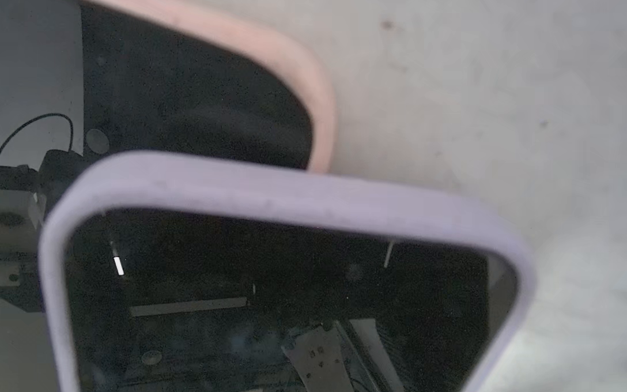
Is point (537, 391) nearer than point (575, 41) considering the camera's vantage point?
No

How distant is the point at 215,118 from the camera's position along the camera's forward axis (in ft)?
0.20

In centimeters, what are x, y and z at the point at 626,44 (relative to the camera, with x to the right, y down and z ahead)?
(4.1, -1.8, 5.7)

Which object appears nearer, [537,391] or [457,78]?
[457,78]

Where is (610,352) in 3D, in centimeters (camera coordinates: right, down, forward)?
(5.5, 2.7, 7.8)

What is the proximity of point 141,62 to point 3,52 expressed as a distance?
2.5cm

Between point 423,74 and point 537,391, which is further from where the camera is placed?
point 537,391

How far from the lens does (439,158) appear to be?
68mm

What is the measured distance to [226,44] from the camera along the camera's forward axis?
0.06m

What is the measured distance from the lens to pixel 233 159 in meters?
0.07

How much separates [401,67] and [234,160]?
0.03 metres

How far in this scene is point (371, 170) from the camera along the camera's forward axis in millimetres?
70

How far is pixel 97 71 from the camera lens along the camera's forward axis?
0.06m

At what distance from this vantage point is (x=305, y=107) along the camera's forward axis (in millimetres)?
63

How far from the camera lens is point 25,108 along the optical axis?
6.4 cm

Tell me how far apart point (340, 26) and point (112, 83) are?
3.7 centimetres

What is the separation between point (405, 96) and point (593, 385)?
0.07 metres

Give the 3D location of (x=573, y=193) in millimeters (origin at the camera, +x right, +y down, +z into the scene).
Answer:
(41, 0, 67)

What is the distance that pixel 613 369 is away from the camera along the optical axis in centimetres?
8.0

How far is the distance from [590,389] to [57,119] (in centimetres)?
11.2

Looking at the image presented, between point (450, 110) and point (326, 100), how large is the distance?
0.063ft
